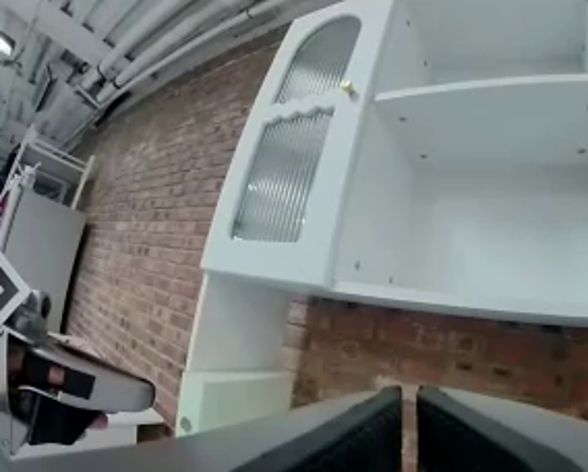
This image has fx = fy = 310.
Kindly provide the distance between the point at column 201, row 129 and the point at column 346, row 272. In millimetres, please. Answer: 1441 mm.
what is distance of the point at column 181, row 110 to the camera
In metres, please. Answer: 1.940 m.
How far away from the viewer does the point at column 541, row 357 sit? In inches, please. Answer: 17.8 in.
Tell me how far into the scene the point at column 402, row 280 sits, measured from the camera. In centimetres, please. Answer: 60.9 cm.
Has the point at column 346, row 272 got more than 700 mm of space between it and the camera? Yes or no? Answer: No.
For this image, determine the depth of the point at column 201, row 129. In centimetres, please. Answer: 164.9 cm.
